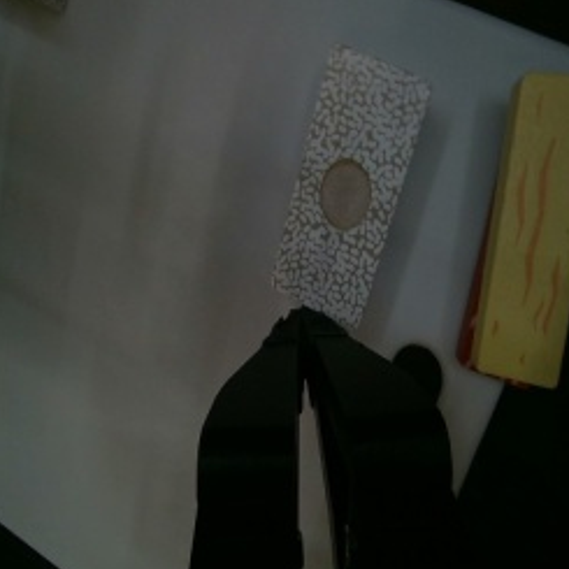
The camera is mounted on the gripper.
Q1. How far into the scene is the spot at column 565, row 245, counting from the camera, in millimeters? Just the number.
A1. 123

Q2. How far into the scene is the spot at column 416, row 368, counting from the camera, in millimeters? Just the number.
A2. 157

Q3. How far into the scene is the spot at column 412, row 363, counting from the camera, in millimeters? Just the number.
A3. 158

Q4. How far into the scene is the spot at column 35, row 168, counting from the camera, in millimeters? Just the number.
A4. 201

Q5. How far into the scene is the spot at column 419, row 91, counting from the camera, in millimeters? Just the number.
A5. 130

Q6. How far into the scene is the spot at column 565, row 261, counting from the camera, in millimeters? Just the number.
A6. 123

